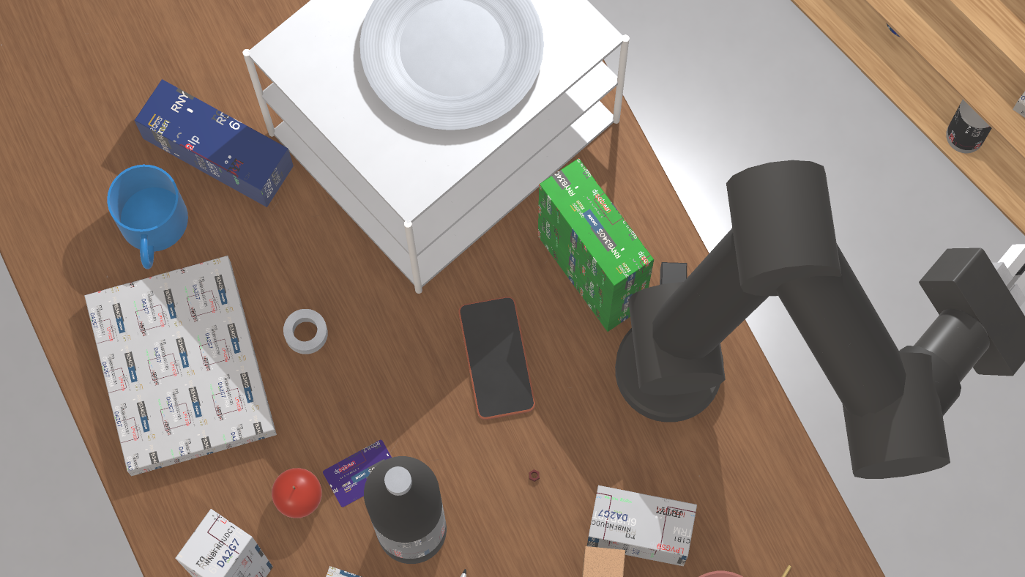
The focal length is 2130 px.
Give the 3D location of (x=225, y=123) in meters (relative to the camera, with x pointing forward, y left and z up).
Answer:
(2.772, 0.374, 0.215)

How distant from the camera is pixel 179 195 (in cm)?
274.6

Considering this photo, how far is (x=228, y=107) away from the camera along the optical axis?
285.3cm

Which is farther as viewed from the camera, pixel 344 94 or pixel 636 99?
pixel 636 99

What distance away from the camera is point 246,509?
2696 mm

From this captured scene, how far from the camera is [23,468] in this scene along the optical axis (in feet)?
11.142

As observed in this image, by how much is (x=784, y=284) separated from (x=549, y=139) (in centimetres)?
56.7

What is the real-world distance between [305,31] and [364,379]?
0.462 m

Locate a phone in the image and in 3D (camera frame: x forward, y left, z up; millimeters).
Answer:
[496,358], at (2742, 20, -90)

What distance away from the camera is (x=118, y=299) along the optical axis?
274.4 cm

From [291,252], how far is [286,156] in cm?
12.6

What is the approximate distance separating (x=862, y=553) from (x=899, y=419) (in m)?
0.479

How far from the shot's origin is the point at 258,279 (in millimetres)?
2783

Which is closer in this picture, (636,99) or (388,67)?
(388,67)

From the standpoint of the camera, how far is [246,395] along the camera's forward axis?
2706mm

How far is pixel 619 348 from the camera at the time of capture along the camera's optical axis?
2.720 m

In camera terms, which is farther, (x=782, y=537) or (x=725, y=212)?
(x=725, y=212)

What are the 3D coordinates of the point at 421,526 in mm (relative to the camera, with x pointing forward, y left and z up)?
(2459, 105, -274)
